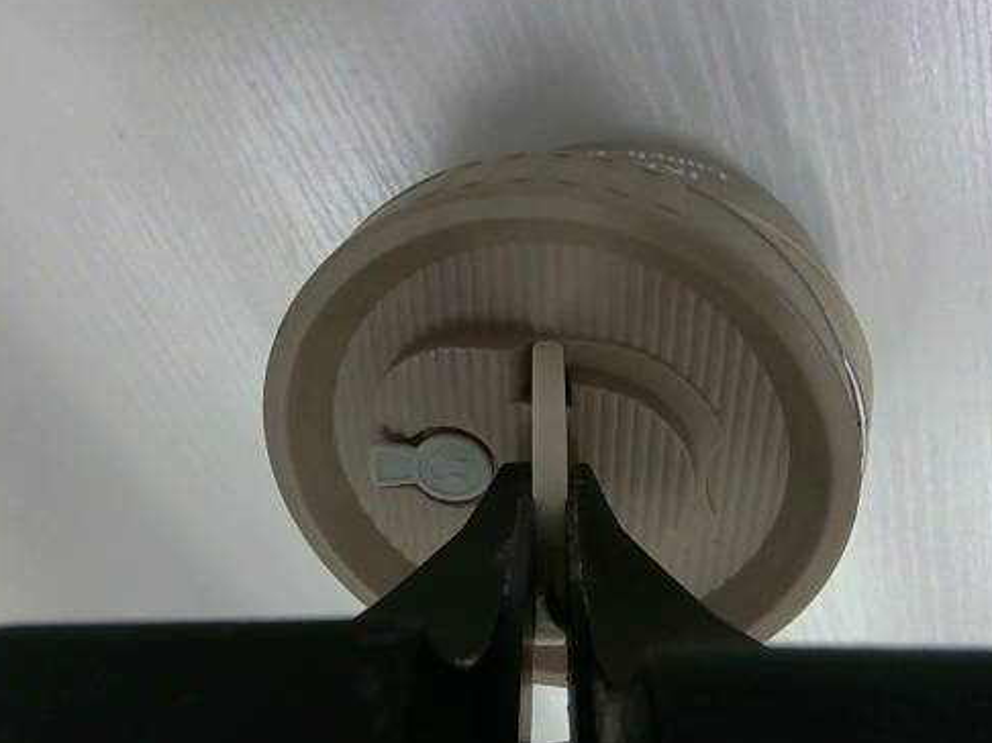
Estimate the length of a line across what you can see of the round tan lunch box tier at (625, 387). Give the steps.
Physical size ≈ 10.8 cm
Edges: (272, 355), (866, 410)
Size in the image = √((866 - 272)² + (410 - 355)²) = 597 px
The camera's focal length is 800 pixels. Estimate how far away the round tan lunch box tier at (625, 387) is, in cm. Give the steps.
Distance from the camera = focal length · physical size / size in the image = 800 · 10.8 / 597 = 14.5 cm
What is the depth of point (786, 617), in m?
0.155
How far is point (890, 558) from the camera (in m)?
0.254
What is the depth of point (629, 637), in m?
0.073
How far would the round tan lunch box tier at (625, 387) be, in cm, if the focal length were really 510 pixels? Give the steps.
Distance from the camera = focal length · physical size / size in the image = 510 · 10.8 / 597 = 9.2 cm
